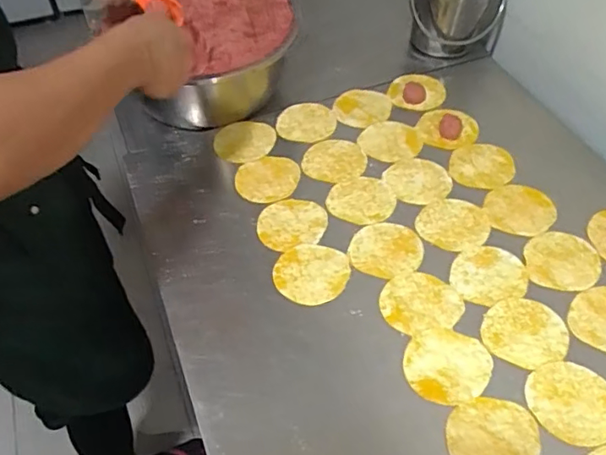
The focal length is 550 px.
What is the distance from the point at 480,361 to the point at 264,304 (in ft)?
0.770

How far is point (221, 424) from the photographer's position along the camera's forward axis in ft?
1.747

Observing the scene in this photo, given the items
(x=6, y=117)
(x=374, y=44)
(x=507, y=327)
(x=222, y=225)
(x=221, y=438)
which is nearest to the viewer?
(x=6, y=117)

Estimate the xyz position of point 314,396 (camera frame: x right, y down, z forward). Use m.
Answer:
(0.012, 0.165, 0.544)

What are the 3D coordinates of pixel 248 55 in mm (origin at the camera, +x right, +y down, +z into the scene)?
(-74, -236, 758)

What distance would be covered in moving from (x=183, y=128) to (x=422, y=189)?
35.1 centimetres

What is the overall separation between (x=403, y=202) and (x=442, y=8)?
12.94 inches

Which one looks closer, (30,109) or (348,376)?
(30,109)

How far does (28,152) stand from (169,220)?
0.976 feet

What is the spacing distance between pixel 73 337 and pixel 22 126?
1.312 feet

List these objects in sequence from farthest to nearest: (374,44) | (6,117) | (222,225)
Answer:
(374,44) → (222,225) → (6,117)

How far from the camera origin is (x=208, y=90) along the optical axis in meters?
0.713

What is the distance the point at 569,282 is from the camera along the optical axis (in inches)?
24.73

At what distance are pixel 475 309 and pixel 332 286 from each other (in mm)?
158

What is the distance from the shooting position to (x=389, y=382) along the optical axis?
0.543m

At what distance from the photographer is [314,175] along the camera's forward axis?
0.736m

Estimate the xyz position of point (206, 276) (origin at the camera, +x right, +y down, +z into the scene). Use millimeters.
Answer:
(-112, 57, 642)

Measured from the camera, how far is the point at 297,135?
2.589 ft

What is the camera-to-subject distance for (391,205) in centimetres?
70.7

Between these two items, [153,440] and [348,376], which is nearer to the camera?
[348,376]

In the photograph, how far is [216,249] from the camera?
66.9cm

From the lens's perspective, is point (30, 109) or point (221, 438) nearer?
point (30, 109)

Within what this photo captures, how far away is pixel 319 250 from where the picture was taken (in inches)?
25.95
